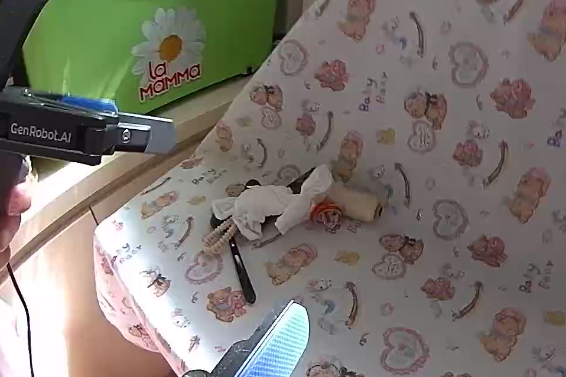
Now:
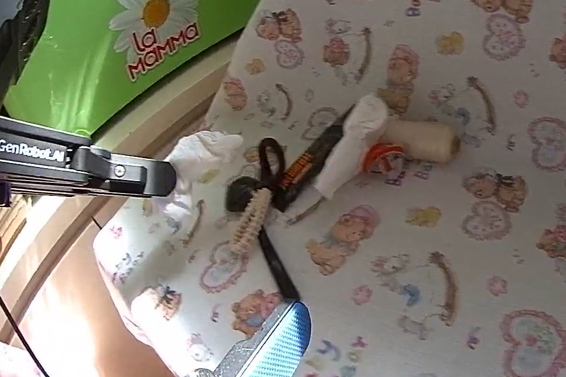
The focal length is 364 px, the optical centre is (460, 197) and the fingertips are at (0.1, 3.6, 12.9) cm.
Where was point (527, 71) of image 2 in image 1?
[436, 164]
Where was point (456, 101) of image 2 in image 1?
[385, 179]
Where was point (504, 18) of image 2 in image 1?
[425, 124]
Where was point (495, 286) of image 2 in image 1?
[385, 309]
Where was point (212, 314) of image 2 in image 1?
[193, 298]
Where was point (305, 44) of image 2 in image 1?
[284, 114]
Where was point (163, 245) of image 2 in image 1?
[158, 244]
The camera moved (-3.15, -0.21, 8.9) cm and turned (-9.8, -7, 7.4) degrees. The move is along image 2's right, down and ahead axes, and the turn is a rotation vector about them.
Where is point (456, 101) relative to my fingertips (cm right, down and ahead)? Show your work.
Match in image 1: (385, 179)
Lens distortion: too large to triangulate
Estimated depth ≈ 23.8 cm
Right of the camera = (x - centre x) · depth / focal length = (456 - 460) · 23.8 / 364 = -0.3 cm
Down from the camera = (y - centre y) · depth / focal length = (101 - 197) · 23.8 / 364 = -6.3 cm
Offset = (right, down, depth) - fingertips = (-0.3, -6.3, 23.8) - (0.1, 3.6, 12.9) = (-0.4, -9.9, 10.9) cm
Would the fingertips close on that exact spot? no
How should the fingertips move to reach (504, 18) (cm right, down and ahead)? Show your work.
Match in image 1: (425, 124)
Lens distortion: too large to triangulate
Estimated depth ≈ 19.9 cm
Right of the camera ≈ 2.7 cm
Down from the camera ≈ -10.8 cm
Offset = (right, down, depth) - fingertips = (2.7, -10.8, 19.9) - (0.1, 3.6, 12.9) = (2.6, -14.4, 7.0) cm
Would the fingertips close on that exact spot? no
